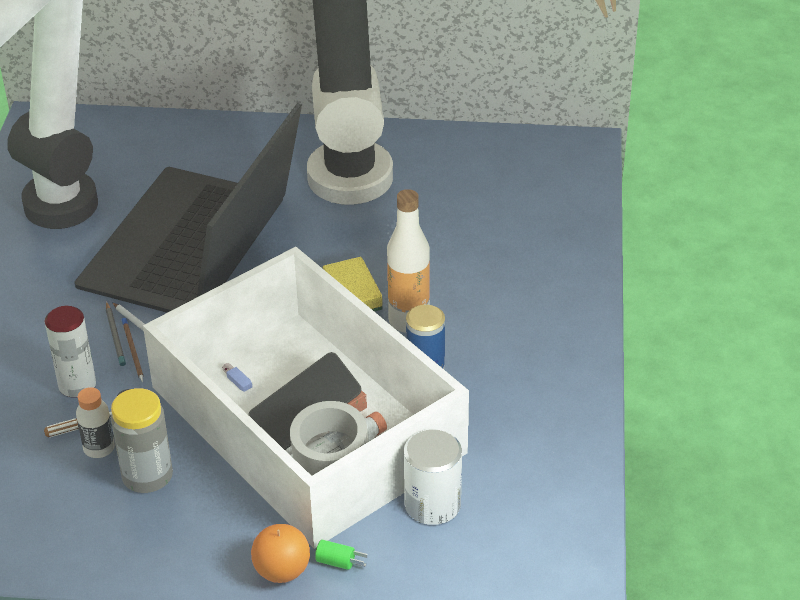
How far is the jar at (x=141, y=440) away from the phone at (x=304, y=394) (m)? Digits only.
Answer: 0.25
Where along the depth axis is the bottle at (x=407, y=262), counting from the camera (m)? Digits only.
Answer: 2.35
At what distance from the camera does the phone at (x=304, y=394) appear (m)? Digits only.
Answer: 2.27
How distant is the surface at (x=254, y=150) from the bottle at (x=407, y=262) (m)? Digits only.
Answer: 0.53
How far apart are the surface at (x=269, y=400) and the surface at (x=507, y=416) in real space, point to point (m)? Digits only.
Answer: 0.33
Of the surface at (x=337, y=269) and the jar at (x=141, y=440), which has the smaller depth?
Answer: jar at (x=141, y=440)
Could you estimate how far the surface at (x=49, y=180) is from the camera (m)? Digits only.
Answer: 2.59
